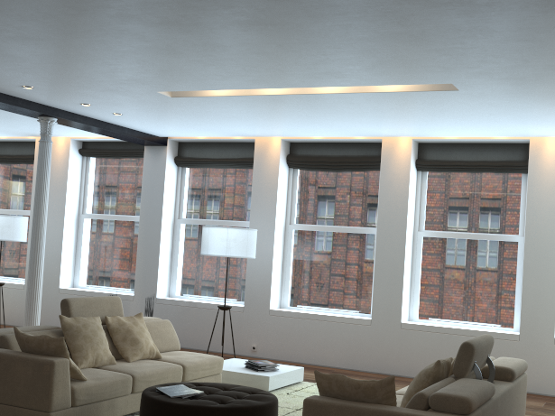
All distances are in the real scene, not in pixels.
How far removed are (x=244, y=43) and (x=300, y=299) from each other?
5.66 meters

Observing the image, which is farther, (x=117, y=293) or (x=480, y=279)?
(x=117, y=293)

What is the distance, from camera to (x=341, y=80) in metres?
6.99

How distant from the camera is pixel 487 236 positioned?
9.98 m

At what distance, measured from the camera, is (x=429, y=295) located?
10256mm

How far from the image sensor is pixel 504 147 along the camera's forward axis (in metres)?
9.94

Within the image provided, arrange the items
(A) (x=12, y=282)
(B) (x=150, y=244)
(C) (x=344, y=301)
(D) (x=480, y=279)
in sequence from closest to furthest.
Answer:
(D) (x=480, y=279) → (C) (x=344, y=301) → (B) (x=150, y=244) → (A) (x=12, y=282)

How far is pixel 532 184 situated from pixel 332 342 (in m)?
3.22

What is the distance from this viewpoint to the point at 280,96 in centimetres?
788

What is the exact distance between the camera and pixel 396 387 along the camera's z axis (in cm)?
915

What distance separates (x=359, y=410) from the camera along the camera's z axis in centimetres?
477

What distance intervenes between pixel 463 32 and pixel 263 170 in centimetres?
597

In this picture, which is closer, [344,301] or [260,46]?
[260,46]

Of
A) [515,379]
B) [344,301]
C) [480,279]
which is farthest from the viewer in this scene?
[344,301]

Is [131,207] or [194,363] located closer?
[194,363]

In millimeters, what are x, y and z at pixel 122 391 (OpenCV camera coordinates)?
(-1263, 1492, 6510)

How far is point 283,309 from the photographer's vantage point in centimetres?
1086

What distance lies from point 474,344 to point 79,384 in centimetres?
294

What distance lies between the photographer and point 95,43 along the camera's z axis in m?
6.26

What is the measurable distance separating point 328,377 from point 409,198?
216 inches

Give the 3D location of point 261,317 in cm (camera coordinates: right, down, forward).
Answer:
(-22, 149, 1087)

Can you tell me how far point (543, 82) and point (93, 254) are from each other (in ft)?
26.5

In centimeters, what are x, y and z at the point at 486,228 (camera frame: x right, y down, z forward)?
(263, 26, 1004)
